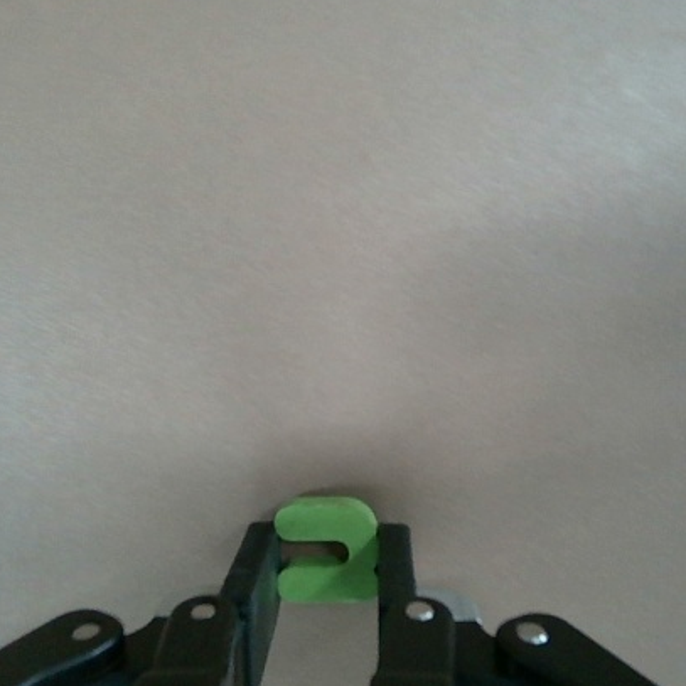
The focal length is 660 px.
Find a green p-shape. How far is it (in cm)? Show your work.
Pixel: (346, 521)
Endpoints: (325, 498), (329, 601)
Apparent size = sqrt((329 - 325)^2 + (601 - 498)^2) = 103 px
True size: about 2.4 cm
Depth = focal length * true size / apparent size = 660 * 2.4 / 103 = 15.4 cm
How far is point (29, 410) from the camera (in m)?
0.16
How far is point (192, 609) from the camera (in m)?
0.12
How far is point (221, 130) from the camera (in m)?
0.16
